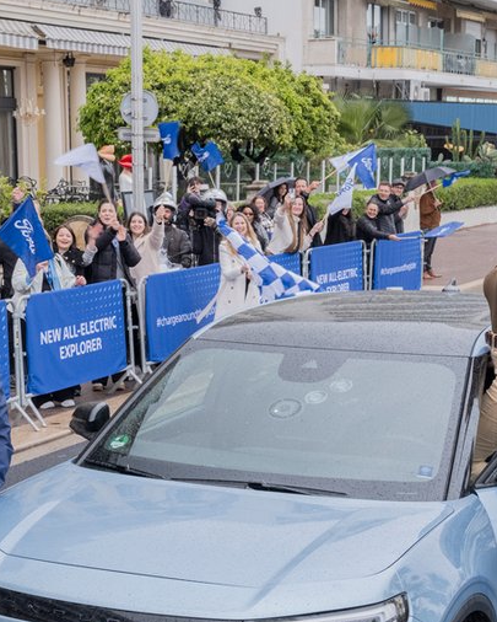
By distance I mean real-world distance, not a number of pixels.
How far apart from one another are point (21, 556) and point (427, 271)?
2053cm

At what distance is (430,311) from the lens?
588 cm

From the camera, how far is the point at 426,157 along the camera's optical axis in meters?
40.9

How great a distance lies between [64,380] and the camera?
12.4m

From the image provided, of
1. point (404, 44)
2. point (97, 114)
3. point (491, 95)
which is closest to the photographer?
point (97, 114)

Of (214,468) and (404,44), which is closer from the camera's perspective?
(214,468)

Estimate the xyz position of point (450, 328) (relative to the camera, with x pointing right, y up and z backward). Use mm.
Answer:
(817, -72, -5541)

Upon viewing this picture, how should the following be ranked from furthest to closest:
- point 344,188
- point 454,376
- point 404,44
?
point 404,44
point 344,188
point 454,376

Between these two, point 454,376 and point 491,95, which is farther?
point 491,95

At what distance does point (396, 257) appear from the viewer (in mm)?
21051

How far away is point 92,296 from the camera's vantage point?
1274cm

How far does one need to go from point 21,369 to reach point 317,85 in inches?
890

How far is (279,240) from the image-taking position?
17738 millimetres

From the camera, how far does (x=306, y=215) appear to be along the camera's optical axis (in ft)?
60.4

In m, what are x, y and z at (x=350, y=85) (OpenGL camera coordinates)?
(3.52, 7.74, -47.94)

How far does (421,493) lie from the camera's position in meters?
4.63

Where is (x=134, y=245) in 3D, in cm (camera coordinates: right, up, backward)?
(-116, 66, -1412)

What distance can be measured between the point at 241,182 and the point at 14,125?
576 cm

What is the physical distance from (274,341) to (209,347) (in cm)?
29

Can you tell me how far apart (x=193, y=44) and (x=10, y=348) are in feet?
86.4

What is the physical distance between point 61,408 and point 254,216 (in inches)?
210

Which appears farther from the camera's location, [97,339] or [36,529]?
[97,339]

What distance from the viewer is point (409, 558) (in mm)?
4131
